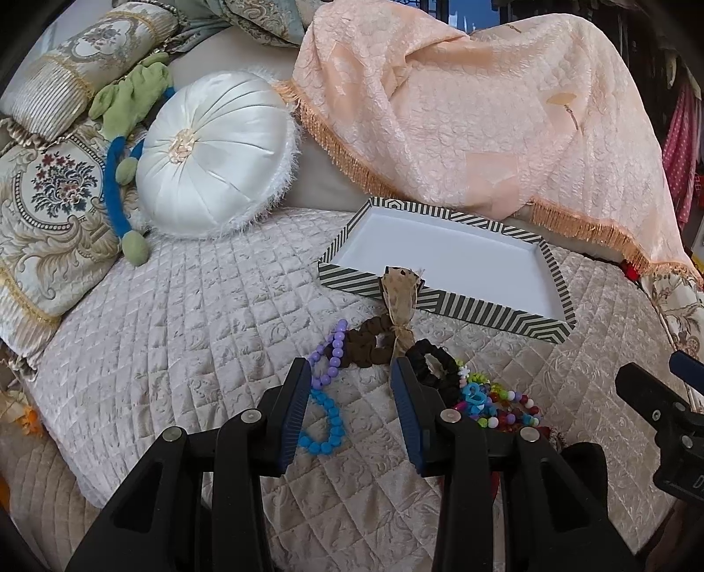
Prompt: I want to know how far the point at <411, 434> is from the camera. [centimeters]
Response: 7.9 cm

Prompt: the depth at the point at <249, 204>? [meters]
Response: 0.422 m

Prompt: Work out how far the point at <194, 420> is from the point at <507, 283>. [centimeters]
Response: 42.4 cm

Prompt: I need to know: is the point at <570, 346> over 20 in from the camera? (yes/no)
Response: No

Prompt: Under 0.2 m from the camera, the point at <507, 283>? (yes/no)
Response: No

